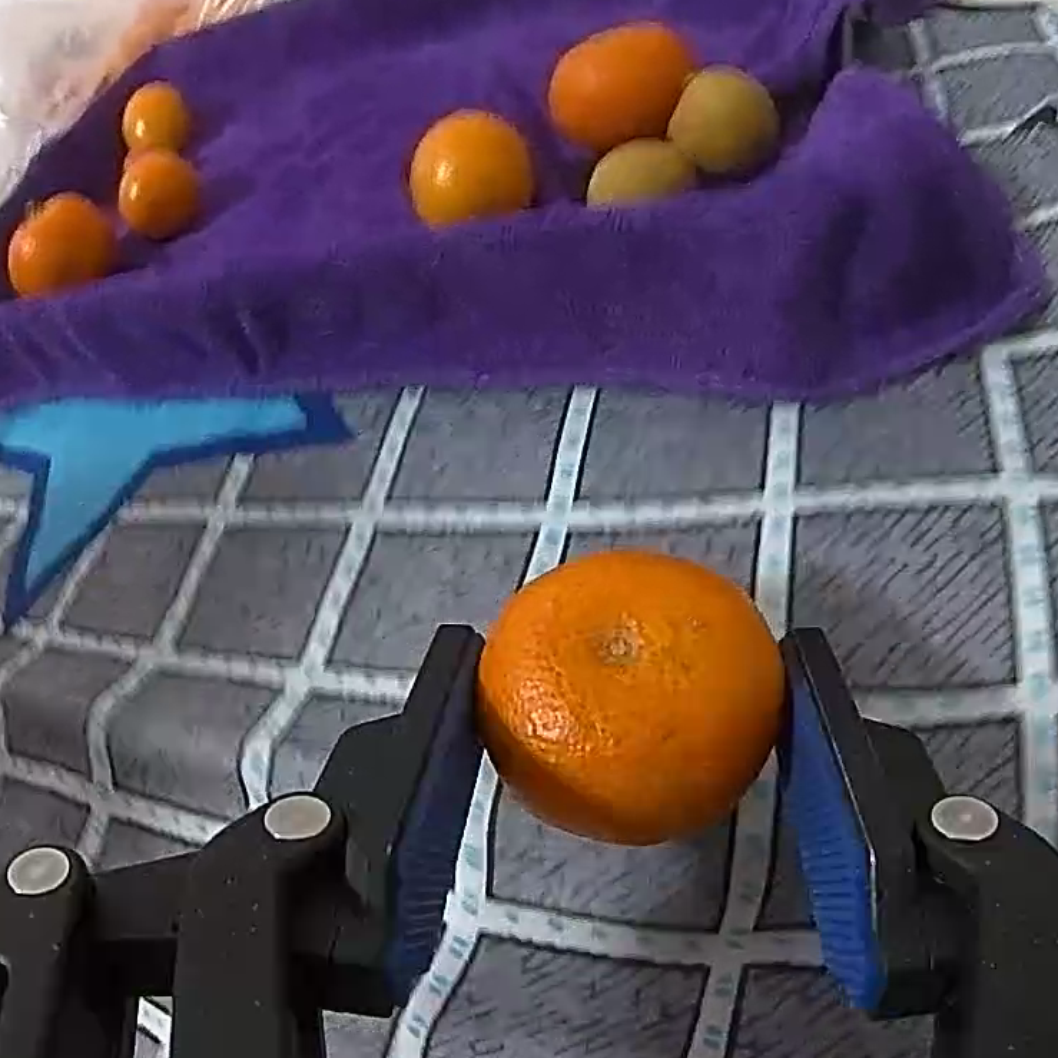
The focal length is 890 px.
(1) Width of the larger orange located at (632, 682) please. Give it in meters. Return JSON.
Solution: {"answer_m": 0.038}
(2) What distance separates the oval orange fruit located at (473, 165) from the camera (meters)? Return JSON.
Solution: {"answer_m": 0.205}
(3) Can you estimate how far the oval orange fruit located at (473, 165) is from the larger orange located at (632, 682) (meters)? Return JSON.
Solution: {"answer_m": 0.145}
